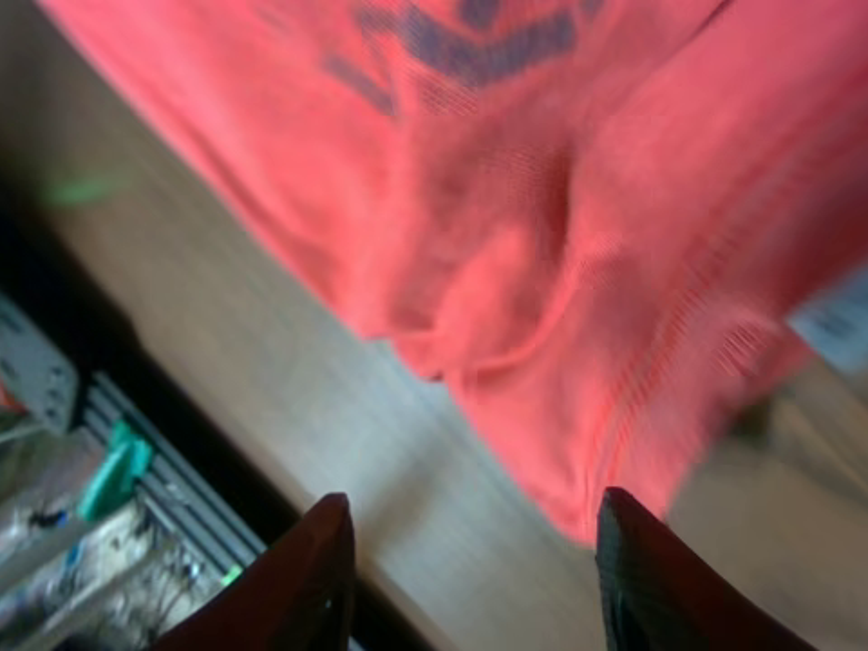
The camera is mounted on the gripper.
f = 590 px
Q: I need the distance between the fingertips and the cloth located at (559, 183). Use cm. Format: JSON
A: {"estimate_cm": 9.5}
